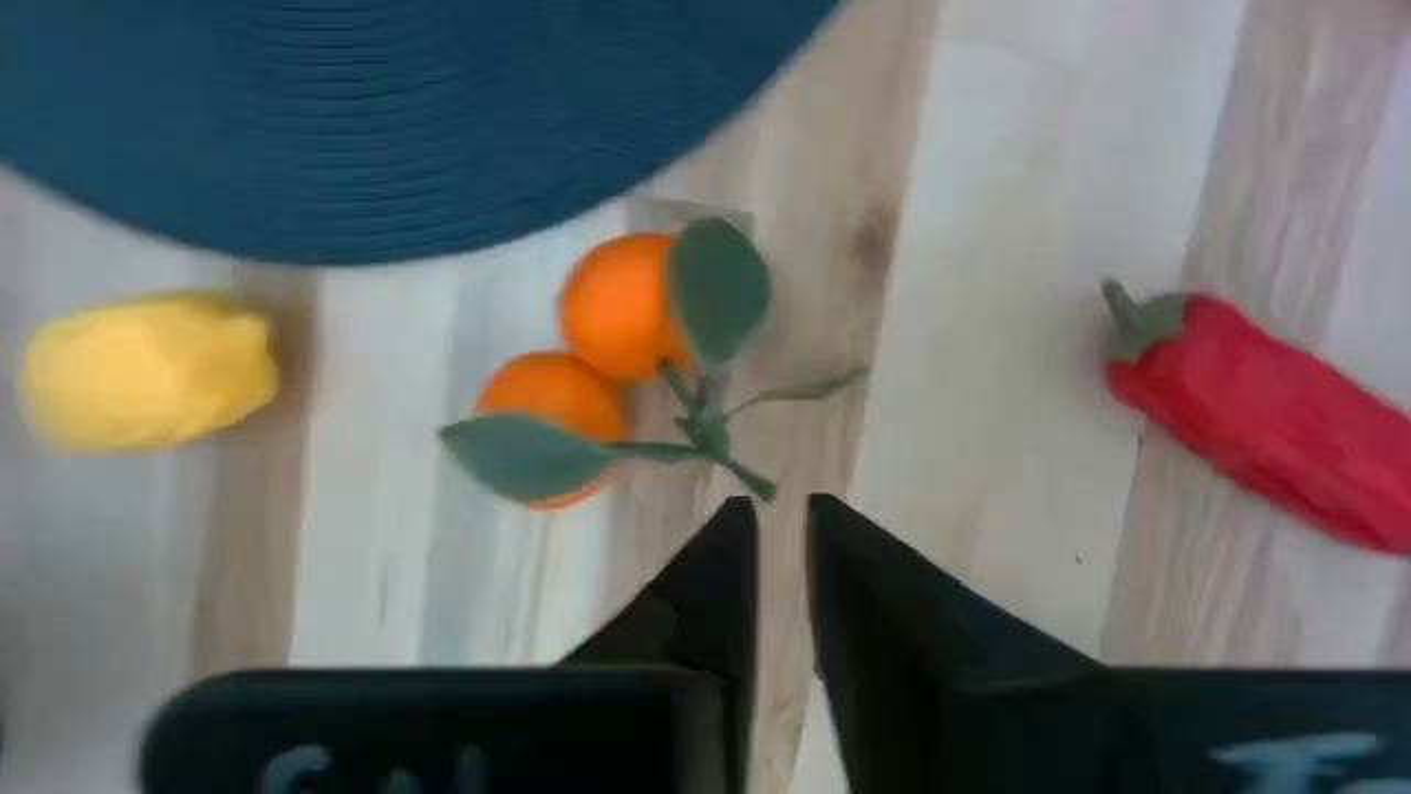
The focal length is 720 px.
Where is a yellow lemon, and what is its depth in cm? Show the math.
Pixel: (151, 373)
Edges: (138, 298), (160, 449)
Span in pixels = √((160 − 138)² + (449 − 298)²) = 153 px
True span ≈ 4.1 cm
Distance = focal length × true span ÷ span in pixels = 720 × 4.1 ÷ 153 = 19.3 cm
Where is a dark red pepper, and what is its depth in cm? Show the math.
Pixel: (1268, 420)
Edges: (1222, 475), (1299, 349)
Span in pixels = √((1299 − 1222)² + (475 − 349)²) = 148 px
True span ≈ 4.0 cm
Distance = focal length × true span ÷ span in pixels = 720 × 4.0 ÷ 148 = 19.5 cm
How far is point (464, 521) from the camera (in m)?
0.232
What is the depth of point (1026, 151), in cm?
21.3
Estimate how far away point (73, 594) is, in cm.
23.9
